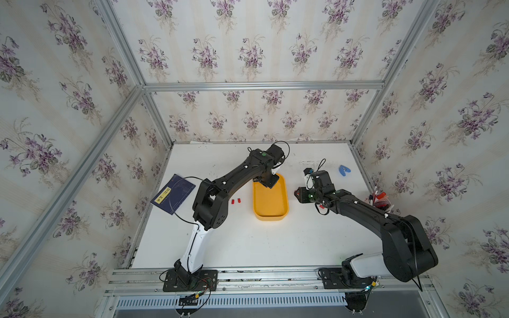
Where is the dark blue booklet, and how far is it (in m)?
(169, 199), 0.962 m
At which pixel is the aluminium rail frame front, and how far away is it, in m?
(296, 292), 0.727 m
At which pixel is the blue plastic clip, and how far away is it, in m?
(342, 168), 1.085 m
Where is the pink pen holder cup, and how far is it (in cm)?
(381, 201), 86.1 cm
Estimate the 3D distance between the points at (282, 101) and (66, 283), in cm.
111.7
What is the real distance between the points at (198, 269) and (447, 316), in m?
0.895
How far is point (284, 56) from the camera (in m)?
0.894
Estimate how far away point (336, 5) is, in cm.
75.4
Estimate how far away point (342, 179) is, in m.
1.067
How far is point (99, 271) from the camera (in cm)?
70.9
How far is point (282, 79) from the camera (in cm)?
97.6
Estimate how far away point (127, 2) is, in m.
0.723
